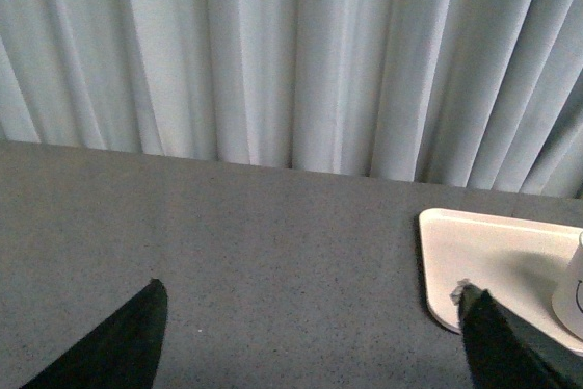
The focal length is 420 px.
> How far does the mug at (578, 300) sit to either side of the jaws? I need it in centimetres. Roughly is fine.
right by 28 centimetres
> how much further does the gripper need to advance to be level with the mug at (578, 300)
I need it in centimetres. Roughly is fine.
21 centimetres
